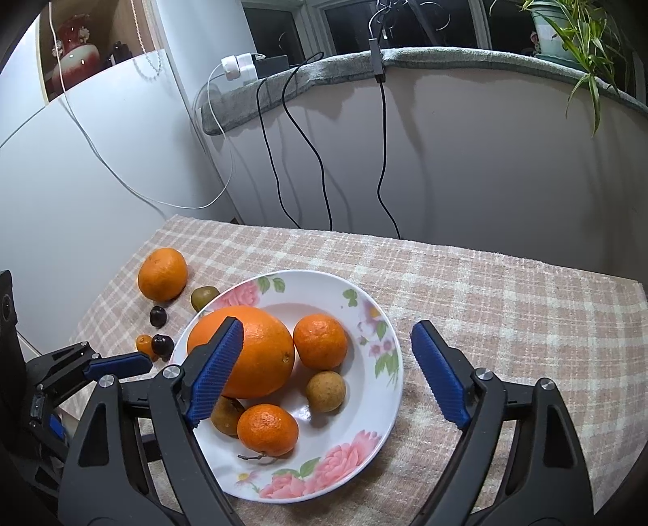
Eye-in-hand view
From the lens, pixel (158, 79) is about 0.36 m away.
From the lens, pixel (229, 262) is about 0.30 m away.
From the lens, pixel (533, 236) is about 0.32 m away.
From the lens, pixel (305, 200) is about 0.52 m away.
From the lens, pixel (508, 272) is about 0.19 m away.
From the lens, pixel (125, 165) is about 0.36 m away.
